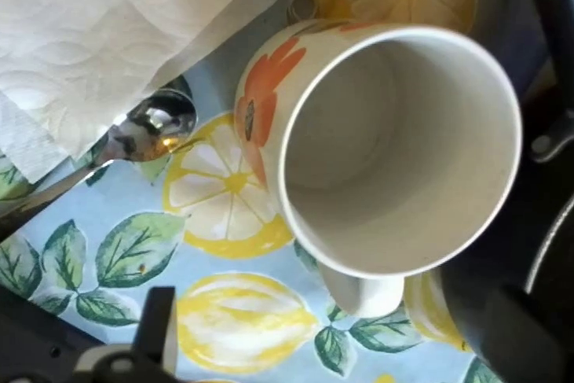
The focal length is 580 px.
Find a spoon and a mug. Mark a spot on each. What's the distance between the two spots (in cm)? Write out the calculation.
Spoon: pixel (152, 129), depth ≈ 24.5 cm
Mug: pixel (395, 160), depth ≈ 25.7 cm
Gap in the image plane ≈ 10.7 cm
Depth gap = 25.7 - 24.5 = 1.2 cm
Total distance = √(gap in the image plane² + depth gap²) = √(10.7² + 1.2²) = 10.8 cm
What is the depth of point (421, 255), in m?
0.206
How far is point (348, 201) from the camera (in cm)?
25.8
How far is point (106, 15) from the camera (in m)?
0.240
